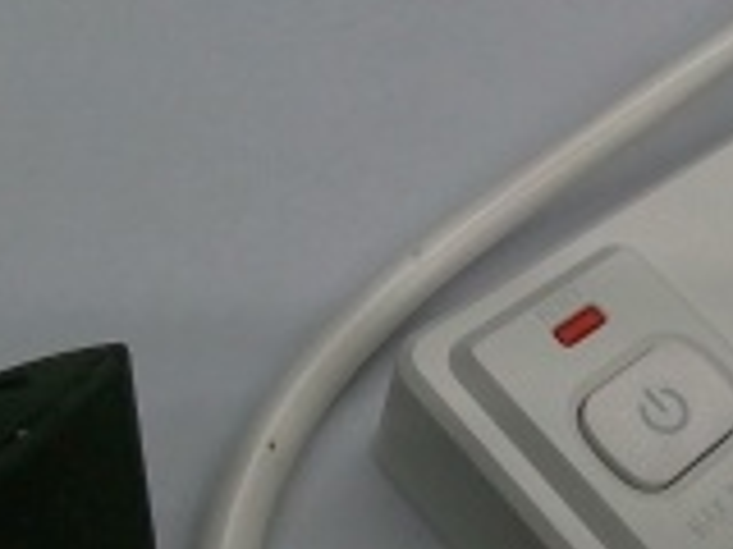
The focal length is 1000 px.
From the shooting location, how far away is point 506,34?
0.584 ft

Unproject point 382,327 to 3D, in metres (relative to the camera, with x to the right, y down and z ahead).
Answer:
(0.003, 0.007, 0.139)

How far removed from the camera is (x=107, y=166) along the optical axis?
0.156 meters

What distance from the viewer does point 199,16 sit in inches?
6.89

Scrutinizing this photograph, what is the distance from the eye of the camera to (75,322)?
0.142m

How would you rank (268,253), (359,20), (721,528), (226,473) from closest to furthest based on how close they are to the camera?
(721,528), (226,473), (268,253), (359,20)

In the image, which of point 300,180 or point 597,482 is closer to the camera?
point 597,482

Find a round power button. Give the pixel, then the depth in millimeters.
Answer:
(666, 414), 107 millimeters

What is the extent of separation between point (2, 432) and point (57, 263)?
7.4 centimetres

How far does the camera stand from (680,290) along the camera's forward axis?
12.0cm

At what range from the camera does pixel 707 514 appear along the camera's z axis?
0.102m

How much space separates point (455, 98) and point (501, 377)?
71mm

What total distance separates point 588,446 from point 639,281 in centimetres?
2.3

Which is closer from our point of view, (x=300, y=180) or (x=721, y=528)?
(x=721, y=528)

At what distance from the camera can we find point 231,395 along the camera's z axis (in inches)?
5.37

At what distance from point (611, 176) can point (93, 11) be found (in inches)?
3.42

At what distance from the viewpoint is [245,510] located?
0.122 m

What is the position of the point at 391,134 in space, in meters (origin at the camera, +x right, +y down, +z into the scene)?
(0.005, -0.022, 0.163)
